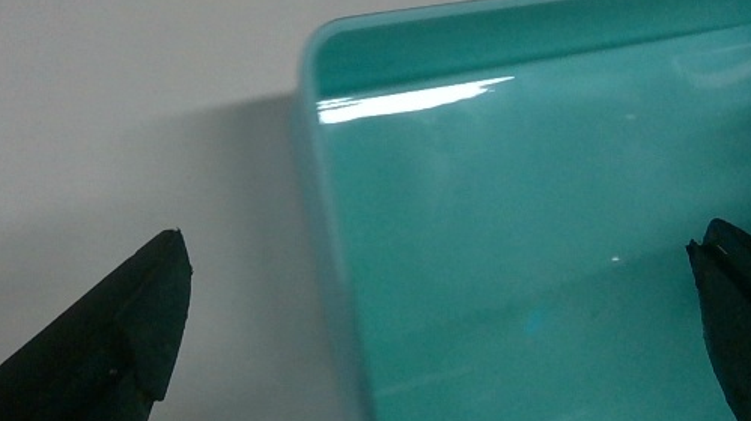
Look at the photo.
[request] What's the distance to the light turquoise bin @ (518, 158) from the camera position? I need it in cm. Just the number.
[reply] 29.8
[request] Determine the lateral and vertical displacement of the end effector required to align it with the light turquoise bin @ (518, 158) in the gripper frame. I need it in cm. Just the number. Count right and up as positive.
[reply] 5.6, -9.7
